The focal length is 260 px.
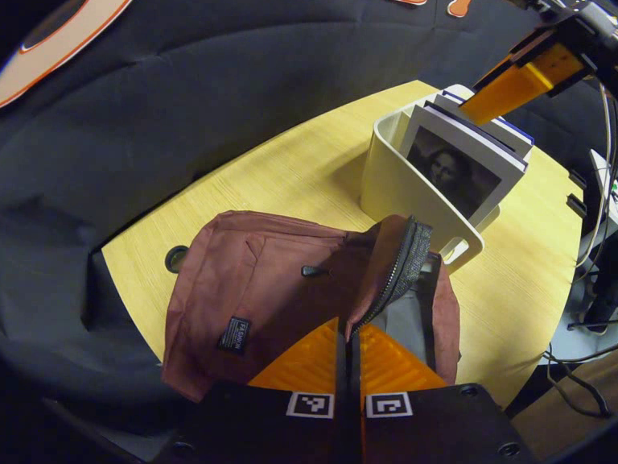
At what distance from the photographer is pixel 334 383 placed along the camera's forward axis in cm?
8.3

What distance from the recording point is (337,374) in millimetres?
89

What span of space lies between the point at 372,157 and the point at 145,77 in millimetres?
345

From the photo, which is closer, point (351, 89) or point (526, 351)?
point (526, 351)

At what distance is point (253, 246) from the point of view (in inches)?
12.90

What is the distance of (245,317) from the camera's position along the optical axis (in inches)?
11.23

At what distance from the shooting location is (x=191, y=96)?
0.948ft

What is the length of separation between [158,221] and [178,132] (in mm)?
212

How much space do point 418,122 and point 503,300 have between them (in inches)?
15.63

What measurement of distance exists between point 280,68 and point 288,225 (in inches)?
11.98

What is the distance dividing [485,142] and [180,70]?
1.294 feet

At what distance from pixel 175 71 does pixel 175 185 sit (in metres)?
0.255

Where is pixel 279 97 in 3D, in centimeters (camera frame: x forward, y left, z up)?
(42.4, 6.2, 28.4)

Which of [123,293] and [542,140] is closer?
[123,293]

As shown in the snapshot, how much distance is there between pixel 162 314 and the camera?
0.366m

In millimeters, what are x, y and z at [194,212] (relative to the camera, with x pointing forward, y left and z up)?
(463, 223, 41)

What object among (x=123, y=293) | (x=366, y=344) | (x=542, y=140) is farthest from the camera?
(x=542, y=140)

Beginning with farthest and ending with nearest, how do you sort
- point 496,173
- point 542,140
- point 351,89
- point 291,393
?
1. point 542,140
2. point 351,89
3. point 496,173
4. point 291,393

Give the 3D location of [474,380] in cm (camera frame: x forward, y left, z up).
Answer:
(30.0, -26.9, -29.4)

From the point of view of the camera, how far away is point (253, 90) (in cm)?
36.1

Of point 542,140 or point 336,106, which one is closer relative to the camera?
point 336,106

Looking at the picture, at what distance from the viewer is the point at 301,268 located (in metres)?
0.316

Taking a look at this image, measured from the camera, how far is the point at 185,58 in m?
0.225
